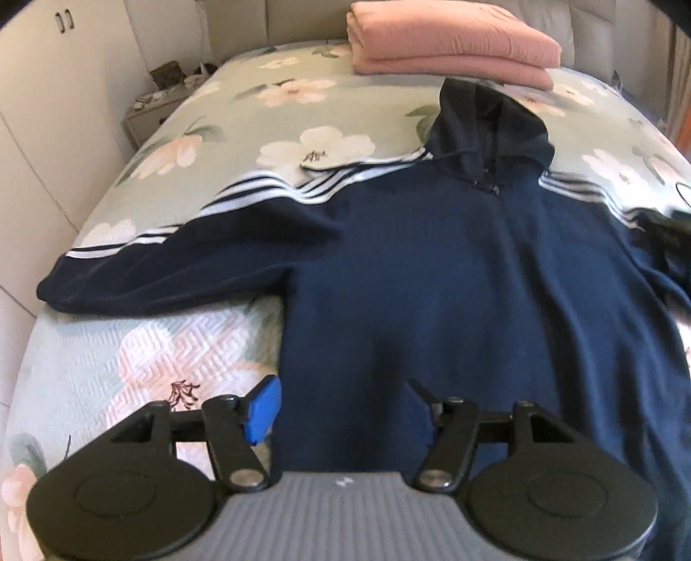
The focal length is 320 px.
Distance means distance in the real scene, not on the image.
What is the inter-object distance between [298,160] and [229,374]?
36.0cm

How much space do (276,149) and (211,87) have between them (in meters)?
0.586

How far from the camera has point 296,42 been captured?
1.006 m

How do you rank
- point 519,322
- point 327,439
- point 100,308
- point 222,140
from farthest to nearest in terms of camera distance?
point 222,140, point 100,308, point 519,322, point 327,439

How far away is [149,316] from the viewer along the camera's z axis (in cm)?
34.0

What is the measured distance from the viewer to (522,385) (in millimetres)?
256

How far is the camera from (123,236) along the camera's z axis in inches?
16.83

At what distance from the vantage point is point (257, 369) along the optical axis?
29.4 cm

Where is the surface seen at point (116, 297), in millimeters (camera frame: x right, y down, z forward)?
(-293, -9, 341)

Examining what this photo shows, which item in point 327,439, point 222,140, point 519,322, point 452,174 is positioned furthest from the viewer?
point 222,140

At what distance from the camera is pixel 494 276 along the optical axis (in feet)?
1.052

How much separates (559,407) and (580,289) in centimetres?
14.8

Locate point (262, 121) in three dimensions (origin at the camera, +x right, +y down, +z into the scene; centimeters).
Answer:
(-17.1, -38.6, 58.6)

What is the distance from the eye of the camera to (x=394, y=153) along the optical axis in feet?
1.572

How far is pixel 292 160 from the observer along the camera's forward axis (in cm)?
48.7

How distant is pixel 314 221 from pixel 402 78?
63.3cm

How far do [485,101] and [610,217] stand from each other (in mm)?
319

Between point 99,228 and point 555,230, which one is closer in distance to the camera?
point 555,230

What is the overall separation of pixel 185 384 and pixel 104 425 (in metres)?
0.122

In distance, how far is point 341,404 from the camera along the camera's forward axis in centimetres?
26.1

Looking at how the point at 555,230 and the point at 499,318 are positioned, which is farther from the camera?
the point at 555,230

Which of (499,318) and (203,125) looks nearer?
(499,318)

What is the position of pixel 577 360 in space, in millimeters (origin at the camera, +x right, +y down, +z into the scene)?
(228, 55, 252)
